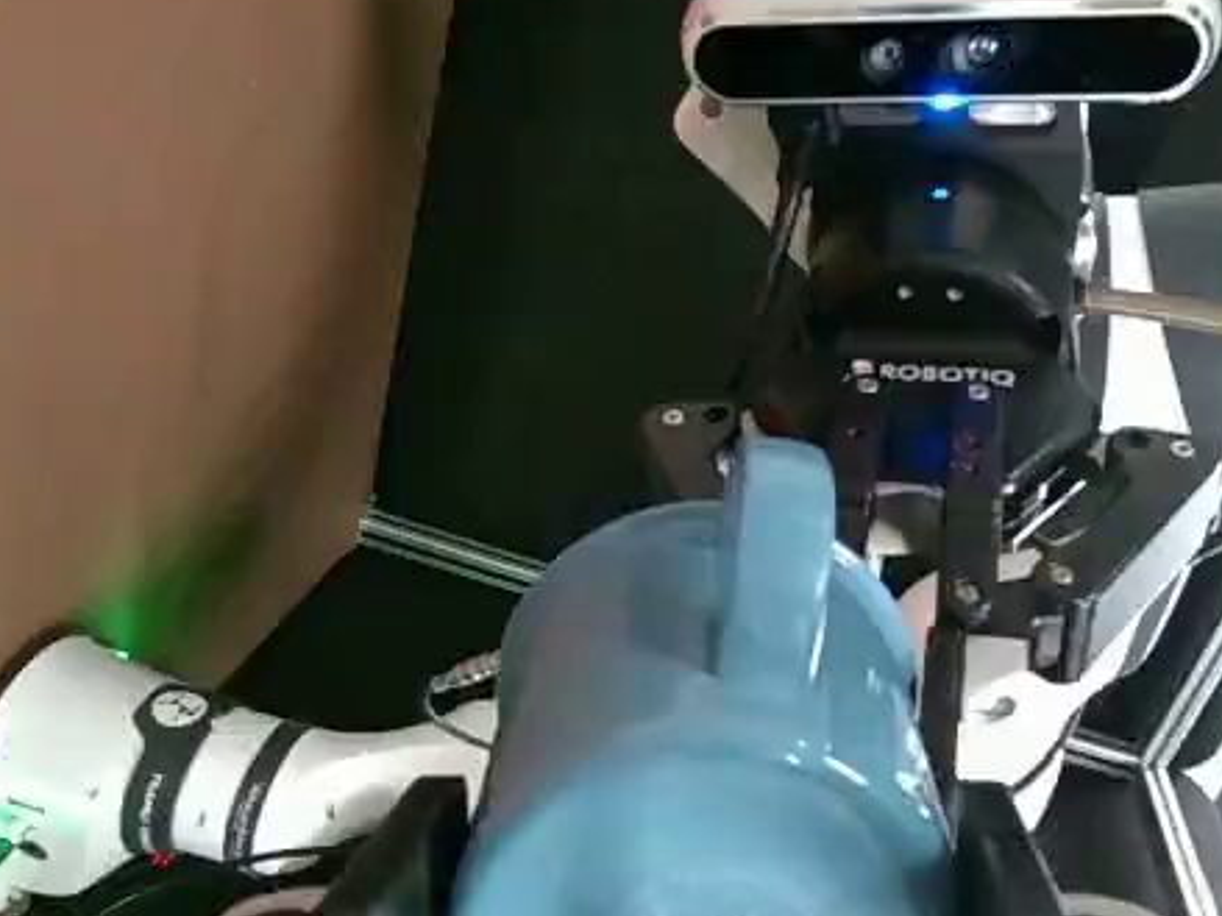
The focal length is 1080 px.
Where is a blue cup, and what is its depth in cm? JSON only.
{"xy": [702, 892], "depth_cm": 12.0}
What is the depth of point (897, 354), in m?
0.246
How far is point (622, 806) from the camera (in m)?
0.117
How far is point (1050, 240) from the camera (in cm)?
24.8
